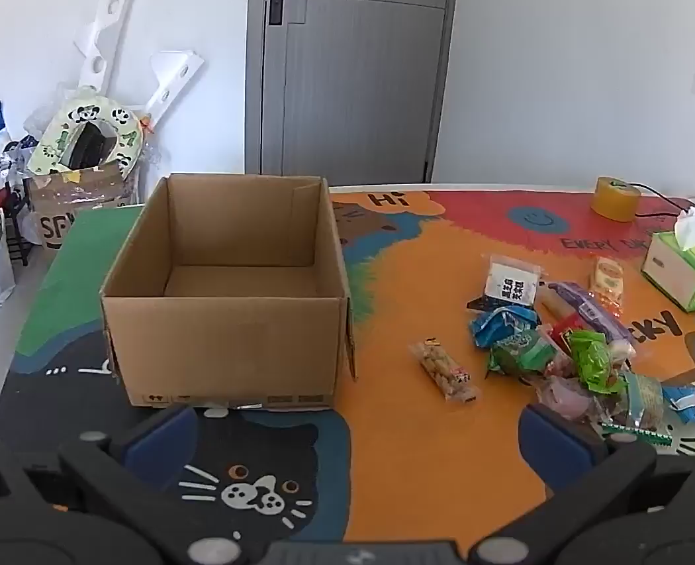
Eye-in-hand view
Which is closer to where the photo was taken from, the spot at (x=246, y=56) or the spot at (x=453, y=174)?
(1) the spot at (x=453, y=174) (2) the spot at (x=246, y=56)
2
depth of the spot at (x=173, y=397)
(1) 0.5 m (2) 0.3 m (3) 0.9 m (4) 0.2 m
2
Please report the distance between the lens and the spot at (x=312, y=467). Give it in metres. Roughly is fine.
0.3 m
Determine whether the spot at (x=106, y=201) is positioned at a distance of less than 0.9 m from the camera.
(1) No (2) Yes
1
